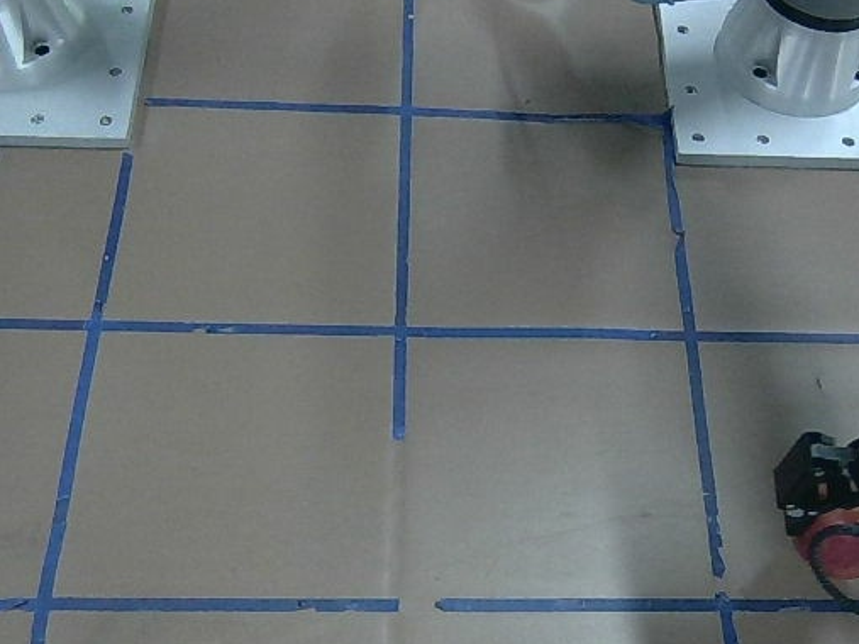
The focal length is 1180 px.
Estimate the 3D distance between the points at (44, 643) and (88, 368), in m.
0.228
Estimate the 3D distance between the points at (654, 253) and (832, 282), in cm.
15.5
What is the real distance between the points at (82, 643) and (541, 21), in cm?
71.5
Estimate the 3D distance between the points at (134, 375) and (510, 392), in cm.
30.0
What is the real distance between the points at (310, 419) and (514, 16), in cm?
48.3
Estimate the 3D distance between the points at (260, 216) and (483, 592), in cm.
39.7
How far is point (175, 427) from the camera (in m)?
0.917
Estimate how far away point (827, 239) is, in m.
1.043
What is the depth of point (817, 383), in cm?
96.7
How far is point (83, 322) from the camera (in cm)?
96.0
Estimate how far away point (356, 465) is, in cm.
90.5
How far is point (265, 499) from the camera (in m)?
0.888
